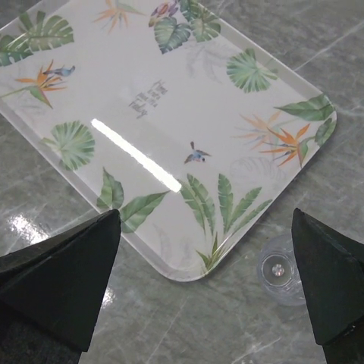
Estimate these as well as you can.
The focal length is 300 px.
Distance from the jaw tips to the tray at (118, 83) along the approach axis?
0.280 m

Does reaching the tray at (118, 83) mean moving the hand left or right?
Left

